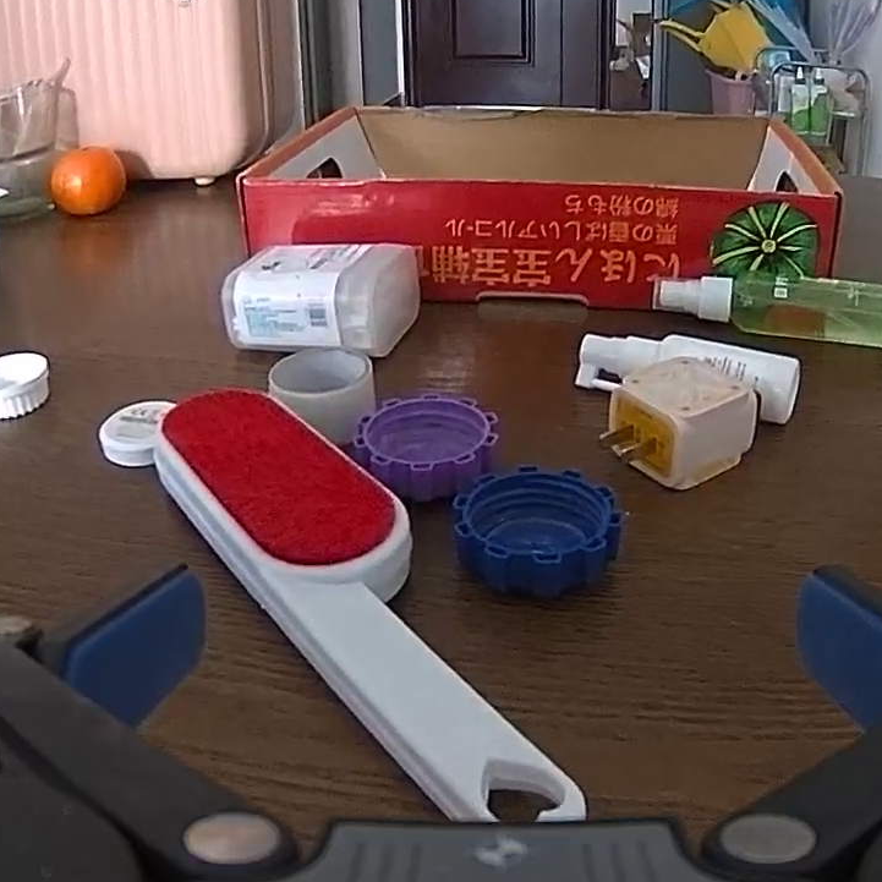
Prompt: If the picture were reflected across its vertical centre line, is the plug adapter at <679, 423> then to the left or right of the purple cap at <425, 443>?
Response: left

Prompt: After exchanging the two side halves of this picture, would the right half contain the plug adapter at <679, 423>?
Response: no

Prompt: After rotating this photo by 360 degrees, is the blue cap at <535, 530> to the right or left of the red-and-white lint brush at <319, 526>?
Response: right

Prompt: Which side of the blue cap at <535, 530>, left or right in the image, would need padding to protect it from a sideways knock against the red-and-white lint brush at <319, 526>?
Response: left

